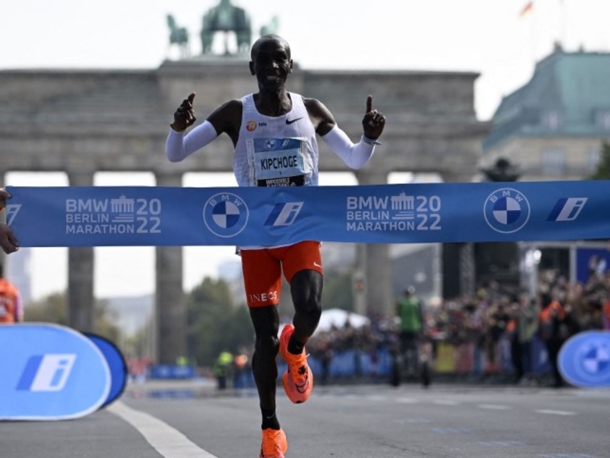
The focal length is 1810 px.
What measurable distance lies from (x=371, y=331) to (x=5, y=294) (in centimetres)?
2900

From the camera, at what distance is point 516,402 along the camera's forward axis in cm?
1858

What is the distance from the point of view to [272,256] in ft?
28.3

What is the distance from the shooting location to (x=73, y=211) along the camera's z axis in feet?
29.0

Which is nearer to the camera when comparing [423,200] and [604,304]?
[423,200]

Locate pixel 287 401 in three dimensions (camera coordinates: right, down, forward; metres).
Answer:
(-0.23, 2.21, 23.25)

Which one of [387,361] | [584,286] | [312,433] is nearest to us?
[312,433]

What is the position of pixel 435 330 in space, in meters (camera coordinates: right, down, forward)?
(3.03, 2.37, 42.26)

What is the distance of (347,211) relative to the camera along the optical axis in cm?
899

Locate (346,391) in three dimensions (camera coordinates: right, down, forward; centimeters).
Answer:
(74, 288, 3221)

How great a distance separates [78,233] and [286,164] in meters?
1.10

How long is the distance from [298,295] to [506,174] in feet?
99.1

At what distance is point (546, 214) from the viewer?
30.3ft

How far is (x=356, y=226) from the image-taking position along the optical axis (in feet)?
29.8

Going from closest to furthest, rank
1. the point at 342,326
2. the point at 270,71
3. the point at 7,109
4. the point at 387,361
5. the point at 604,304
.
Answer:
the point at 270,71
the point at 604,304
the point at 387,361
the point at 342,326
the point at 7,109

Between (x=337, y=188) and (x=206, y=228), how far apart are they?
0.68 metres

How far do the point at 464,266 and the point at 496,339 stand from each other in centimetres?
849

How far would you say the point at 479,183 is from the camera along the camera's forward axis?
8.97m

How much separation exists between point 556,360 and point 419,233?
1845 centimetres

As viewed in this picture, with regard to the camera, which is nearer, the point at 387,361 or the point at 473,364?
the point at 473,364

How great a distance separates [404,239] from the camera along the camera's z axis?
911 cm

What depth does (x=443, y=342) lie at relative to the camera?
42075mm

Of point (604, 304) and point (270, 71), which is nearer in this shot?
point (270, 71)
